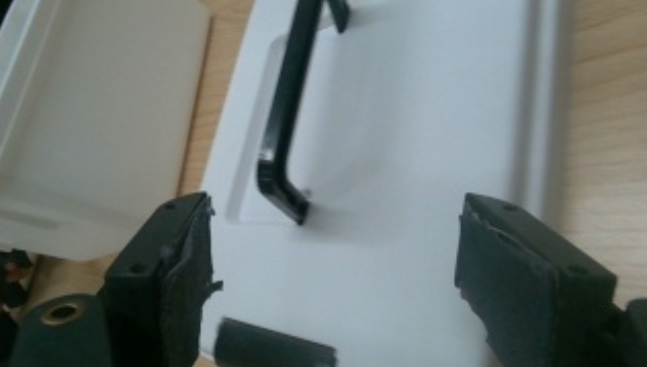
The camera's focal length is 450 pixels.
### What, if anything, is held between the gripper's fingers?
The gripper is not holding anything.

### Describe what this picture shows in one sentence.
A robot gripper with dark, worn fingers is open over a white panel with a black handle, which lies on a light wooden surface beside a whitish plastic container.

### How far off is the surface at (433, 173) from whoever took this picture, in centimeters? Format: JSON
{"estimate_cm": 15.4}

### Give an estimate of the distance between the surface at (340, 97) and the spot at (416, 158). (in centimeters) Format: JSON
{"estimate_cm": 5.4}

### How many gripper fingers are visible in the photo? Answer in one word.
Two

